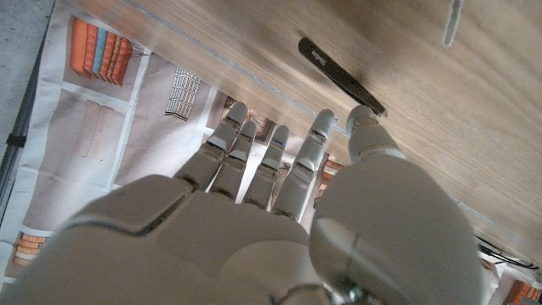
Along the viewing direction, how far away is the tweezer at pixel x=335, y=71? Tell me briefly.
Along the camera's viewing axis, the tweezer at pixel x=335, y=71 is 132 mm out.
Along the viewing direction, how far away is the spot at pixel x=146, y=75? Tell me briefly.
Along the camera's viewing axis, the spot at pixel x=146, y=75 is 479 mm out.
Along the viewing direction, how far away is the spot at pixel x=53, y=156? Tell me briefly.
Along the camera's viewing axis, the spot at pixel x=53, y=156 is 476 mm out.
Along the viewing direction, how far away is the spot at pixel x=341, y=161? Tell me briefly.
Along the camera's viewing axis, the spot at pixel x=341, y=161 is 542 mm out.
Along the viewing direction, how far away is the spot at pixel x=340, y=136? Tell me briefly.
Along the camera's viewing axis, the spot at pixel x=340, y=136 is 305 mm out.
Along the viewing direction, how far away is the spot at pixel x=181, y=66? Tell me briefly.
Along the camera's viewing axis, the spot at pixel x=181, y=66 is 446 mm out.
